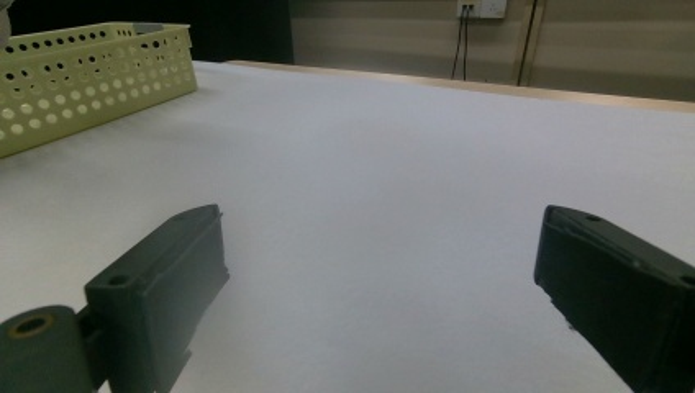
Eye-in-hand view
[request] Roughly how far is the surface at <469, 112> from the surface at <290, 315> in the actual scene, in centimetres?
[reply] Measured in 3D, the distance from the surface at <469, 112> to the surface at <290, 315> is 28.4 centimetres.
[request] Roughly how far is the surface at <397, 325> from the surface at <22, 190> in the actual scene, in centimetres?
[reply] Measured in 3D, the distance from the surface at <397, 325> to the surface at <22, 190> is 31.9 centimetres.
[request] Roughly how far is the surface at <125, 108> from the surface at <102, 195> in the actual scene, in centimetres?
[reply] Measured in 3D, the distance from the surface at <125, 108> to the surface at <102, 195> is 19.4 centimetres.
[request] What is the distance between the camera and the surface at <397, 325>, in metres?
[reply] The surface at <397, 325> has a depth from the camera of 0.163 metres.
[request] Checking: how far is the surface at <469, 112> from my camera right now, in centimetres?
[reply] From where the picture was taken, the surface at <469, 112> is about 36.3 centimetres away.
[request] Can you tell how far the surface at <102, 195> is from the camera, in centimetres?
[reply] The surface at <102, 195> lies at roughly 27.4 centimetres from the camera.
